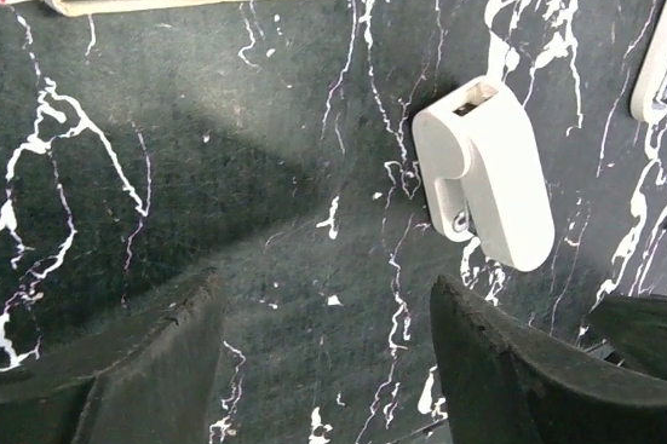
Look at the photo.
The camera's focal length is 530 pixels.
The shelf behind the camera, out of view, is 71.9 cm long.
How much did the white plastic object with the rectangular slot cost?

The photo can't tell us what it cost.

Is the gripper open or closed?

Open

Robot, how far forward along the approach axis is the spot at pixel [486, 174] from your fingertips (m)? Answer in JSON.

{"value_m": 0.034}

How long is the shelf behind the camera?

71.9 cm

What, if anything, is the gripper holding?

Nothing

